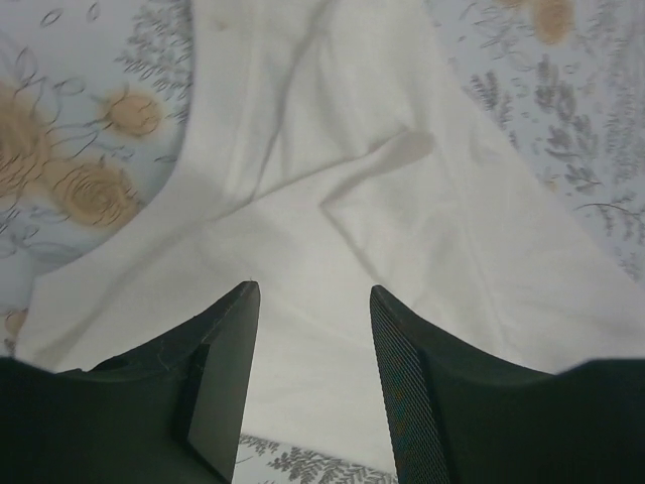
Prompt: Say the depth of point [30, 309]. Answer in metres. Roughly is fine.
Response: approx. 0.18m

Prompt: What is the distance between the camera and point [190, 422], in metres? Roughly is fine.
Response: approx. 0.07m

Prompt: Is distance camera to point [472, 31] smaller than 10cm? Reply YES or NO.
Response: NO

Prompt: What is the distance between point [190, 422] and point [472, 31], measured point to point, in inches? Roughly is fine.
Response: approx. 9in

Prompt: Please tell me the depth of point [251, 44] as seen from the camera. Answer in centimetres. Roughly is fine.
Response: approx. 17cm

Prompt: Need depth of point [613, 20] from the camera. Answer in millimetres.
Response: approx. 242mm

